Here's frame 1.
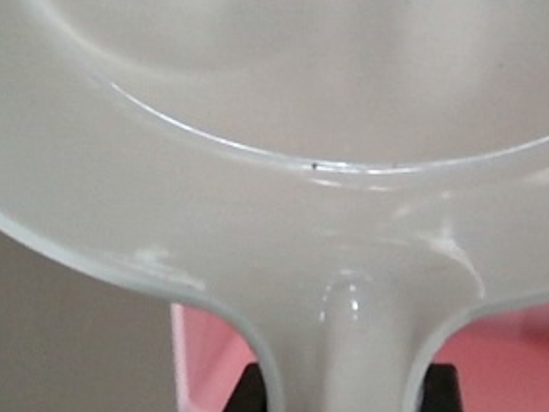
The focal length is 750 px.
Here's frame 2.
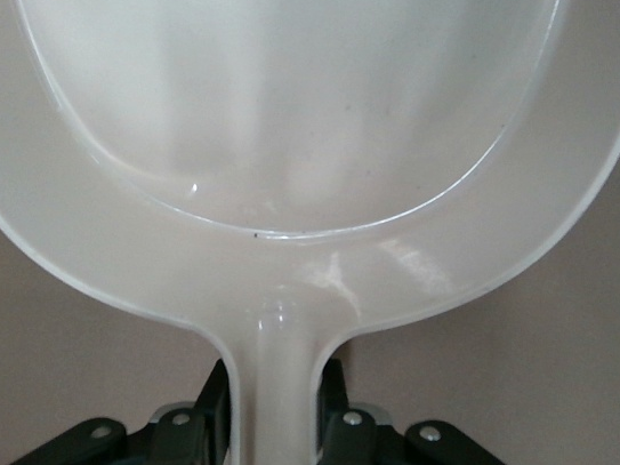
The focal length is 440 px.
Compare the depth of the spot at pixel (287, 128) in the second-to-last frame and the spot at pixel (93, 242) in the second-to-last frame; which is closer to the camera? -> The spot at pixel (93, 242) in the second-to-last frame is the nearer one.
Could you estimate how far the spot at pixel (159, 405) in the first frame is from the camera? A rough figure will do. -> Around 0.56 m.
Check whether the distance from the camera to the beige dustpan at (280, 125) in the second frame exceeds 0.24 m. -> nope
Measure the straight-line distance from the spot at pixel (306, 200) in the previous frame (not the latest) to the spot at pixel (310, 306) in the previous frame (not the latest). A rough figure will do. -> Just about 0.04 m.
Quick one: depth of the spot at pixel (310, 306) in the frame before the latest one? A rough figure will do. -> I'd say 0.17 m.
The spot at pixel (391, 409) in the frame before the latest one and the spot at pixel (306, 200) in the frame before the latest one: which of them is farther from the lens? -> The spot at pixel (306, 200) in the frame before the latest one is deeper.
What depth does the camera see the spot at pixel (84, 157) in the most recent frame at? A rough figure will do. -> That's 0.18 m.
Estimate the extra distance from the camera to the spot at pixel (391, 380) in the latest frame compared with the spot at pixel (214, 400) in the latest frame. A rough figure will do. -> 0.08 m behind.
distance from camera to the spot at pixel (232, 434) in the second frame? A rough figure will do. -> About 0.14 m.
